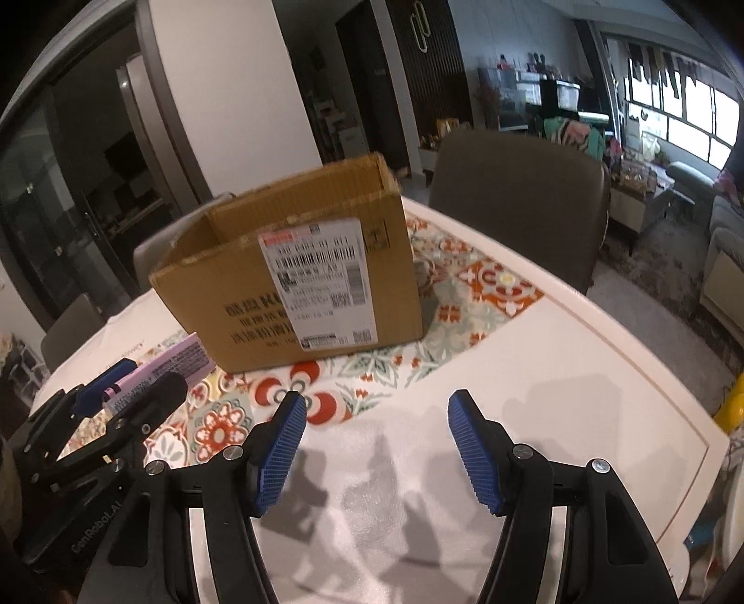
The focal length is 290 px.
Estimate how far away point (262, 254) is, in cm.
19.1
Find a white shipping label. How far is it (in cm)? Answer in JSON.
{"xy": [316, 265], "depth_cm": 20.4}
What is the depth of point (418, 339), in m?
0.273
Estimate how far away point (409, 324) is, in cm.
25.6
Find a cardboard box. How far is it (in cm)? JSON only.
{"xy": [339, 290], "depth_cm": 22.2}
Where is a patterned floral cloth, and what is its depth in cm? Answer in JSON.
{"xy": [471, 294], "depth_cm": 30.6}
